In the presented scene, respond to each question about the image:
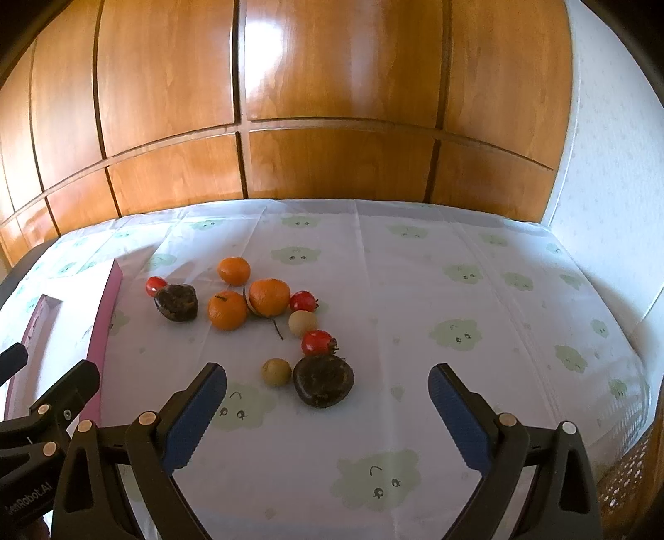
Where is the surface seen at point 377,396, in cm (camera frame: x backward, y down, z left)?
(-19.1, 8.7, -4.1)

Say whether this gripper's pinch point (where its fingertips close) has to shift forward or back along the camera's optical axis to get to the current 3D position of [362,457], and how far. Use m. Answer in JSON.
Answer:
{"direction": "forward", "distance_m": 0.022}

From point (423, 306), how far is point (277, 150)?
0.381 m

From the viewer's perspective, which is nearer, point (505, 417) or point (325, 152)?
point (505, 417)

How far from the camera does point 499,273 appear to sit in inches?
12.78

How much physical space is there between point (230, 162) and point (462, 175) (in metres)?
0.481

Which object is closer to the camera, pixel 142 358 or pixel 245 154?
pixel 142 358

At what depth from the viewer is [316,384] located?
0.177 m

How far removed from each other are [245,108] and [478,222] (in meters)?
0.510

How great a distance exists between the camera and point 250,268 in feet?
1.022

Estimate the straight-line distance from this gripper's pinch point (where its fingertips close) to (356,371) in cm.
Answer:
9.1

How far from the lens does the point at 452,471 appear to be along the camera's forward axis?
0.448 ft

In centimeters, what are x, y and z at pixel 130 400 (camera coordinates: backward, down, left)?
(-16.2, 9.9, 17.6)

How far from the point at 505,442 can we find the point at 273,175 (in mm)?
516

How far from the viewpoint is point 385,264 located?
325 millimetres

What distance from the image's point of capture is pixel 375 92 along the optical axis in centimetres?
35.0

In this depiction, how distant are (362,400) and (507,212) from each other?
23.15 inches

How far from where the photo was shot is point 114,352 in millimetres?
196

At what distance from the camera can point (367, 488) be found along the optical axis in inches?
5.23

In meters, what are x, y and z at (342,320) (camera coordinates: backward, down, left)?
(-0.255, 0.030, -0.016)

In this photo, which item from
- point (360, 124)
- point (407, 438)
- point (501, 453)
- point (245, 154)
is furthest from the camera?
point (245, 154)

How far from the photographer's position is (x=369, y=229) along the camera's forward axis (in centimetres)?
39.2

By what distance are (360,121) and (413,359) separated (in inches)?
16.15

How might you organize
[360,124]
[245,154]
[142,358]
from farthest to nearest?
[245,154] → [360,124] → [142,358]

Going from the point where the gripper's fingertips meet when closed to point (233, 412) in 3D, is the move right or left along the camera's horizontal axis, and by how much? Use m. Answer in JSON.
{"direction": "left", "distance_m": 0.074}

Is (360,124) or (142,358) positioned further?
(360,124)

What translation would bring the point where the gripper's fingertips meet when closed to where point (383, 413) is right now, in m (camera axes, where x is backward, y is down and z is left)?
(-0.050, 0.060, -0.043)
